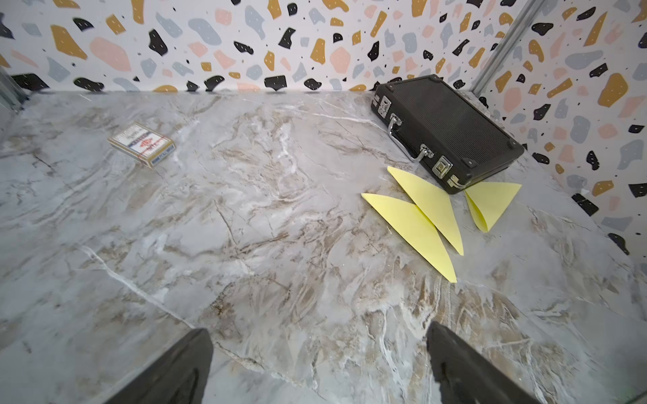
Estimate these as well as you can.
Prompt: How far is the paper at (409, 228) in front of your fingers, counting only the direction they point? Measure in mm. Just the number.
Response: 286

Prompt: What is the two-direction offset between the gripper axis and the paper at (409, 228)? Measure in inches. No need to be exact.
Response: right 6; down 5

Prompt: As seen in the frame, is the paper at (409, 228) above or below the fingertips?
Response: above

